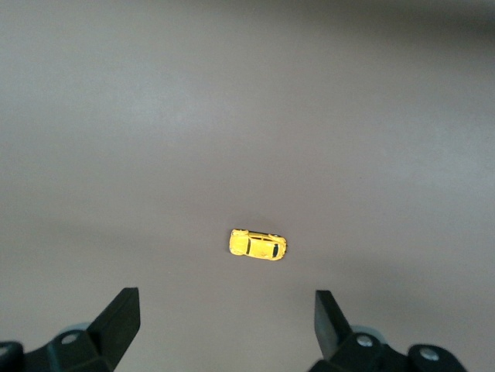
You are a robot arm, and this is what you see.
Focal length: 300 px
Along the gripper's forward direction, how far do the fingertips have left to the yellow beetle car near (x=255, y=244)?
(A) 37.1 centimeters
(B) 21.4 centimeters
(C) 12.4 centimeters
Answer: A
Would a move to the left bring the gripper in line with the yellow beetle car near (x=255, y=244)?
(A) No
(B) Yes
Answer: A
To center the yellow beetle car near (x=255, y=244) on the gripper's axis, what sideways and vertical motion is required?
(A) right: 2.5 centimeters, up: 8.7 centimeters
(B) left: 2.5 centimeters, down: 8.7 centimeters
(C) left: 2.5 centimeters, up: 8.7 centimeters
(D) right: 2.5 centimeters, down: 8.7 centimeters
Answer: D
